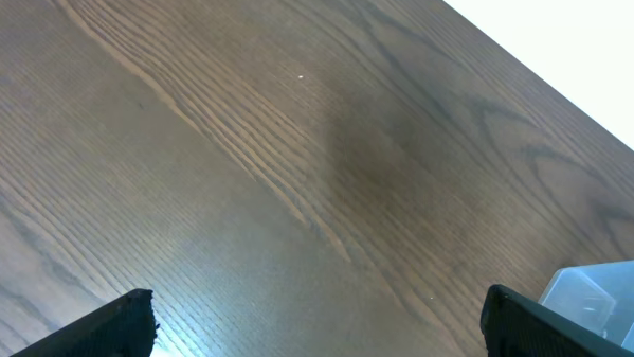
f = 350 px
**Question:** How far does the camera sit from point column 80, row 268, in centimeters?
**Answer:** 33.1 cm

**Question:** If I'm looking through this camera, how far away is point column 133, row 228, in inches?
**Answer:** 13.6 in

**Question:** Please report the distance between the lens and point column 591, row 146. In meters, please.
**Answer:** 0.448 m

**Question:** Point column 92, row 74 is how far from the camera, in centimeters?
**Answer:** 37.9 cm

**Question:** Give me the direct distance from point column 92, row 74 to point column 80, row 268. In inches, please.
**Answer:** 8.3 in

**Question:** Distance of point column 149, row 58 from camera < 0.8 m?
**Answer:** yes

